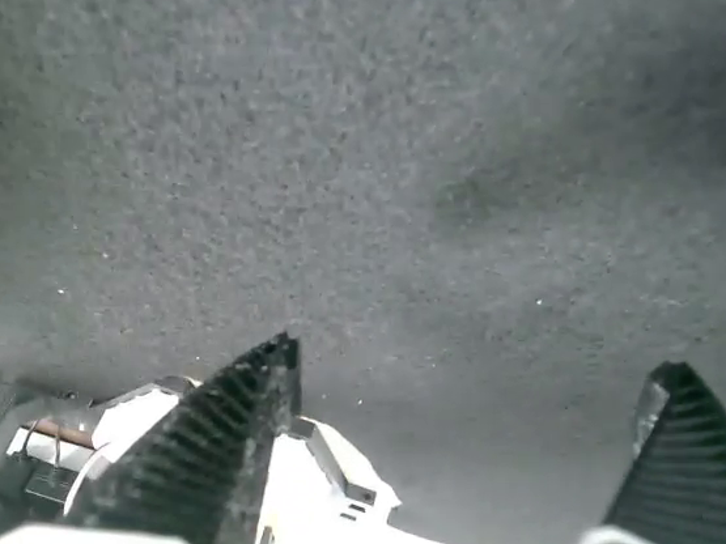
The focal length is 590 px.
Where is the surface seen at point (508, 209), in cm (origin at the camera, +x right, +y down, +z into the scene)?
(3.1, -1.3, 12.8)

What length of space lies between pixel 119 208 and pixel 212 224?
0.088ft

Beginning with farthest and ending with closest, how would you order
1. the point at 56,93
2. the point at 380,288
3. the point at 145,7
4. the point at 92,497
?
1. the point at 380,288
2. the point at 56,93
3. the point at 145,7
4. the point at 92,497

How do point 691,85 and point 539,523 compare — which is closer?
point 691,85

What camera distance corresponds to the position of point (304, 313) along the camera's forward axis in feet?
0.575

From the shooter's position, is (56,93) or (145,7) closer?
(145,7)

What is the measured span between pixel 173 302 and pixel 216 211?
5.1 cm

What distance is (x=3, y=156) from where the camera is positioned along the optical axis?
0.153m

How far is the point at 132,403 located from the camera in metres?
0.252

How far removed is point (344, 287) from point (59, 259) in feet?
0.305

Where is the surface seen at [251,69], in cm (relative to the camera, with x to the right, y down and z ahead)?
(-2.2, -4.0, 11.6)

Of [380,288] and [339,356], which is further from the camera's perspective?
[339,356]

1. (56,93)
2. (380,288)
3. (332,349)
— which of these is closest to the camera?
(56,93)

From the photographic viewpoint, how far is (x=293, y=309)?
0.175 metres

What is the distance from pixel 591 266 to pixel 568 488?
0.119m

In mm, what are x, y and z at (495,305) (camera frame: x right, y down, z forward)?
(34, 9, 153)

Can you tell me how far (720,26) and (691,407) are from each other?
0.062 m

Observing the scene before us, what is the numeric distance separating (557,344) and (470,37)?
88mm

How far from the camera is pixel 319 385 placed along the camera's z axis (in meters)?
0.206

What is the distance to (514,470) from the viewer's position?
21.9 cm

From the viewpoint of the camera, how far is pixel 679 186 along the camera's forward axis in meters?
0.115

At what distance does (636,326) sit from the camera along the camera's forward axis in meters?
0.147

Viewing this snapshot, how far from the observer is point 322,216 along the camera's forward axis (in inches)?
5.61
